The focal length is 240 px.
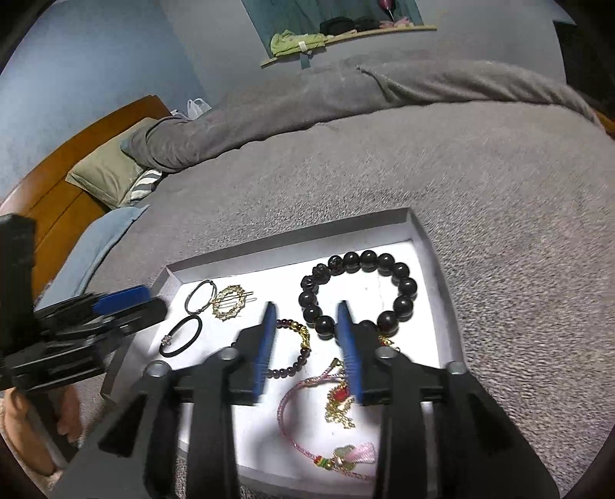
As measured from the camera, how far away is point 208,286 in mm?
258

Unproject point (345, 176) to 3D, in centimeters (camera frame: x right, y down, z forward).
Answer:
(5.7, -10.6, 31.7)

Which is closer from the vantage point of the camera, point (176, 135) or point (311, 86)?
point (311, 86)

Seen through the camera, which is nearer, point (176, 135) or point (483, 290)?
point (483, 290)

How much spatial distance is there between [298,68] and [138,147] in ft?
5.098

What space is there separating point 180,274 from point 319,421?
243mm

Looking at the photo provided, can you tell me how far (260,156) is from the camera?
53.8 cm

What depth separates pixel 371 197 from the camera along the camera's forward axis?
0.259 metres

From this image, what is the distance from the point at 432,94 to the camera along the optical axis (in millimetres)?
422

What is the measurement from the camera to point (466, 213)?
0.601 ft

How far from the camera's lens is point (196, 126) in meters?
0.894

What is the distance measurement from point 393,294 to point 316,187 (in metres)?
0.212

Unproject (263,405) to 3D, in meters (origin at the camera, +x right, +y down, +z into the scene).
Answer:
(-0.028, 0.105, 0.135)

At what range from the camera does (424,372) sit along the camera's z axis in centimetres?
7.0

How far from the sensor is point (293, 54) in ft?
4.992

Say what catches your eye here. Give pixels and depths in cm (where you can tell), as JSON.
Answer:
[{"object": "pink cord bracelet", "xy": [322, 422]}, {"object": "garnet bracelet", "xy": [294, 349]}, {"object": "red-and-gold charm", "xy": [340, 399], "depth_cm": 12.0}]

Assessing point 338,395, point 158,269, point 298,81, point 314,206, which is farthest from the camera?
point 298,81

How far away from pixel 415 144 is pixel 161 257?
0.466 m
